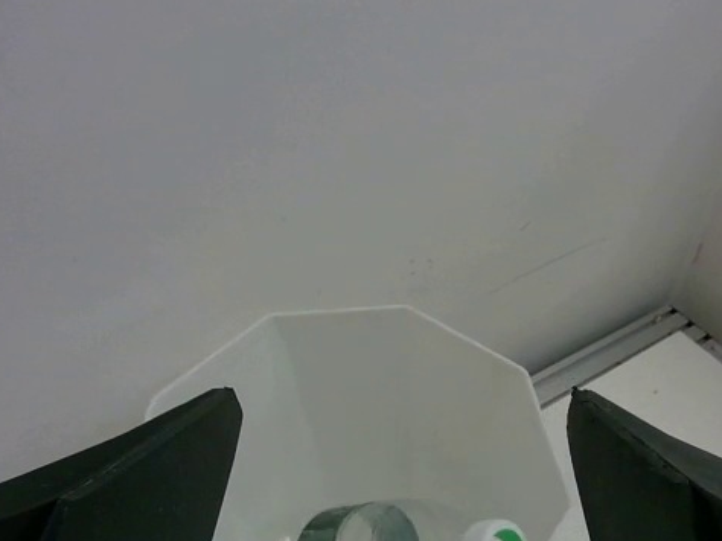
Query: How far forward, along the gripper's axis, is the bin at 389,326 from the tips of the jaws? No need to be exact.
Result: 7 in
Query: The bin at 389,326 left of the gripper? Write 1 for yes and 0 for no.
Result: 1
